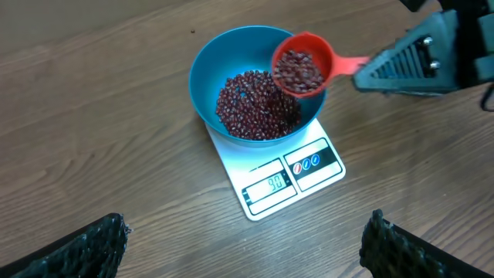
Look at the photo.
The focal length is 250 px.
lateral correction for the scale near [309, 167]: right
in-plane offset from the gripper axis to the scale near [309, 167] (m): 0.09 to the right, 0.11 down
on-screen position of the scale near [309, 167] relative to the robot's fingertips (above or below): above
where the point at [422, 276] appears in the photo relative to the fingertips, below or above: below
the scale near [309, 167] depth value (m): 0.35
